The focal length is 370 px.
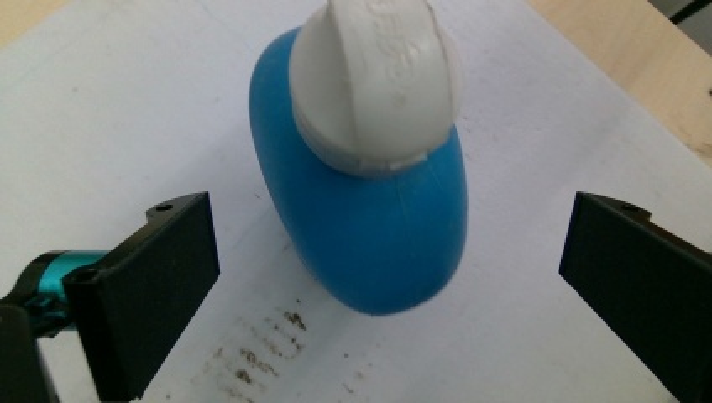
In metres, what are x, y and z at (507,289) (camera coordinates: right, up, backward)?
(0.107, -0.062, -0.258)

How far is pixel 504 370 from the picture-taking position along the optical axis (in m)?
0.247

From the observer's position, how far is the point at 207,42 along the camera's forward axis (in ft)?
0.856

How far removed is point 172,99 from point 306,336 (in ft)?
0.604

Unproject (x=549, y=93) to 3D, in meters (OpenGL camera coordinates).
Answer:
(0.157, 0.088, -0.294)

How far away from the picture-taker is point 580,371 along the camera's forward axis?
0.833 ft

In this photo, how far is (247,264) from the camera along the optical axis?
0.237 metres

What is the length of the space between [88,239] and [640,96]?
0.454 metres

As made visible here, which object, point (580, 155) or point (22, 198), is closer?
point (22, 198)

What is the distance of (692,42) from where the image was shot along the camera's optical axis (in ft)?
1.144

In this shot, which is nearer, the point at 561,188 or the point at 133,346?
the point at 133,346

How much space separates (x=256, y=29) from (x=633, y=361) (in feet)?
1.203

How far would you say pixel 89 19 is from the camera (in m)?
0.252

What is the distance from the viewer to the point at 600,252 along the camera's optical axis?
0.087m

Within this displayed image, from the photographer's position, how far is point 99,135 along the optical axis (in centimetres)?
23.9

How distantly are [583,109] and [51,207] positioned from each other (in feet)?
1.283

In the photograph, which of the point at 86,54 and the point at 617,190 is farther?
the point at 617,190
